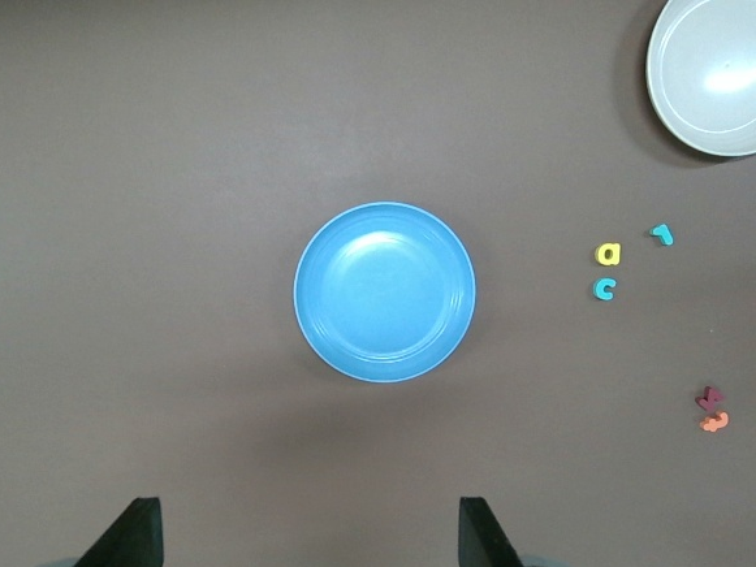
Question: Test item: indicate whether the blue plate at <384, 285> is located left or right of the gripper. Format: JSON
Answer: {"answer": "right"}

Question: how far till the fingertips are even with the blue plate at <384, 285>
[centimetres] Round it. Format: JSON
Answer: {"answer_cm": 41}

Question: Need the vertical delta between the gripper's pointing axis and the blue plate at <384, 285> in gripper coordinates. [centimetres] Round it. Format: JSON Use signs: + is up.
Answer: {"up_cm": 6}

